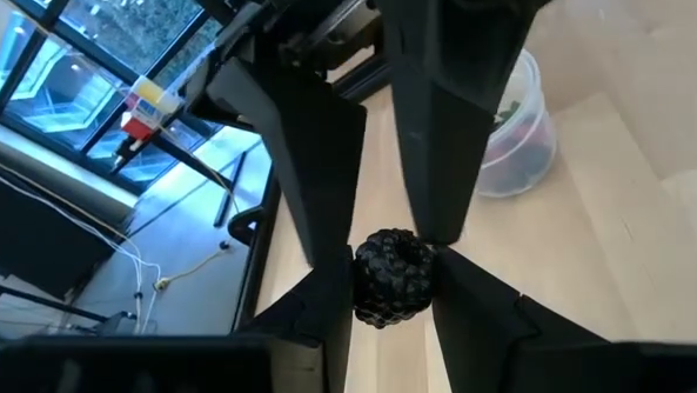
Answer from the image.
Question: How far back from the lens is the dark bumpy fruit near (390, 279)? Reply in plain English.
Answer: From the lens, the dark bumpy fruit near (390, 279) is about 9.2 cm away.

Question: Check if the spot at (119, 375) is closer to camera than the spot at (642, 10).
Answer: Yes.

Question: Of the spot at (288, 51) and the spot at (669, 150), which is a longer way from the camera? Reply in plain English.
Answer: Depth comparison of the spot at (288, 51) and the spot at (669, 150): the farther is the spot at (669, 150).

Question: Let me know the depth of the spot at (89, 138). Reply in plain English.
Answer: Relative to the camera, the spot at (89, 138) sits at a depth of 411.6 cm.

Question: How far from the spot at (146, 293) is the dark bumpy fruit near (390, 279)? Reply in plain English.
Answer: Going straight from the dark bumpy fruit near (390, 279) to the spot at (146, 293) covers 359.7 cm.

